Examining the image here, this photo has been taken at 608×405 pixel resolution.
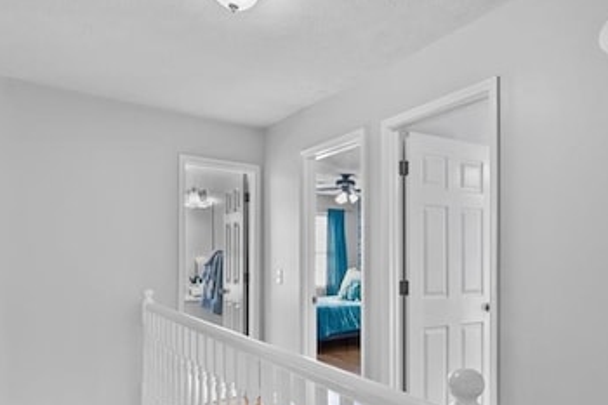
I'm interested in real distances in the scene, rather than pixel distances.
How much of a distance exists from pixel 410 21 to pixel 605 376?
5.88ft

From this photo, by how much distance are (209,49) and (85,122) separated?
1.30 m

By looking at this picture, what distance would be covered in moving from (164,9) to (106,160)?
1585mm

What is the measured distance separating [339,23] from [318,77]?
0.71 metres

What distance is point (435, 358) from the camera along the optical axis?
2.78 m

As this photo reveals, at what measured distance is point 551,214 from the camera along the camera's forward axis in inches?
70.9

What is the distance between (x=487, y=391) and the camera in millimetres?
2329

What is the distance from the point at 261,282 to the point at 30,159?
1.82 metres

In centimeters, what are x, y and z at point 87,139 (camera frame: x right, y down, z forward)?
(-144, -41, 364)

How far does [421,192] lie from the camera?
2.82m

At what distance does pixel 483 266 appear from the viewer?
10.0ft

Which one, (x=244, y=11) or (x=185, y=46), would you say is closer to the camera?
(x=244, y=11)

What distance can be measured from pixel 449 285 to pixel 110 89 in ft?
8.54

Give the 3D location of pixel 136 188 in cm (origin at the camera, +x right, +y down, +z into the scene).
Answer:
(-117, -8, 376)

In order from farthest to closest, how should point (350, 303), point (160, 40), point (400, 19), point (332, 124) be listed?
point (350, 303) → point (332, 124) → point (160, 40) → point (400, 19)

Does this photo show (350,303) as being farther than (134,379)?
Yes

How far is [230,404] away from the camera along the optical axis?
2.03 m

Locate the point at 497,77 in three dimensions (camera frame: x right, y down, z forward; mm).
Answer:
(891, -569, 2113)

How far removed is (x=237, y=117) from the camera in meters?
4.05

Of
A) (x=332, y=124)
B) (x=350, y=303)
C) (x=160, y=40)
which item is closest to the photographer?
(x=160, y=40)

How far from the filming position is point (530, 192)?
1901 millimetres

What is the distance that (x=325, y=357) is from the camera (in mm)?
5998
